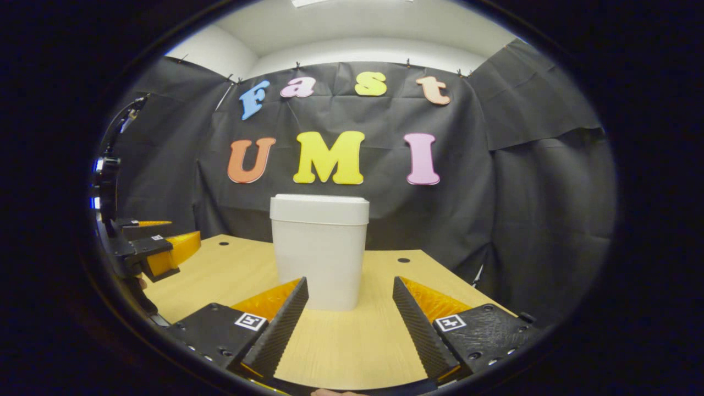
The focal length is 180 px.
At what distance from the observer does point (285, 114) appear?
84.4 centimetres

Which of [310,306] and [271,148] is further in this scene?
[271,148]

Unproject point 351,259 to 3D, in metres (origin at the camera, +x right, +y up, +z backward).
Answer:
(-0.004, -0.119, -0.327)

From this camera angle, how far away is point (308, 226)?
315mm

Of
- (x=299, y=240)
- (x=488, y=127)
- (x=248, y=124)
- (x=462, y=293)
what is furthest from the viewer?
(x=248, y=124)

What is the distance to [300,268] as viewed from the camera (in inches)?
12.66

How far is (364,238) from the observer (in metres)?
0.339

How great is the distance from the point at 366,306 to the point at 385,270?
24.0cm

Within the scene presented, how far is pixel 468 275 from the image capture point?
78.5 centimetres

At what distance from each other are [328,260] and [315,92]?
106.0 centimetres

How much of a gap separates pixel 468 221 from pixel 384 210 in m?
0.453

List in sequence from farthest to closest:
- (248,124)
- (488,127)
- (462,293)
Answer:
(248,124) > (488,127) > (462,293)

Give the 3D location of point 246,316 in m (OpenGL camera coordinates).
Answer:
(-0.058, -0.068, -0.062)

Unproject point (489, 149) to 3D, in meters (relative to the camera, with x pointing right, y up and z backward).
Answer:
(0.744, 0.343, -0.703)

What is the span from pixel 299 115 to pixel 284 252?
877mm

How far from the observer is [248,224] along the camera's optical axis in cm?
83.8

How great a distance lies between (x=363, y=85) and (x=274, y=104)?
0.558 meters

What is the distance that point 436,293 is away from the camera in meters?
0.104

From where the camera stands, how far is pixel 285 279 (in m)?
0.323

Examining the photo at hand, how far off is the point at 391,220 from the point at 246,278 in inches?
26.18

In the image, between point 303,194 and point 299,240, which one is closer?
point 299,240

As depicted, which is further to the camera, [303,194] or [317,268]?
[303,194]

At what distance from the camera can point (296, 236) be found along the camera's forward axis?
1.038 feet
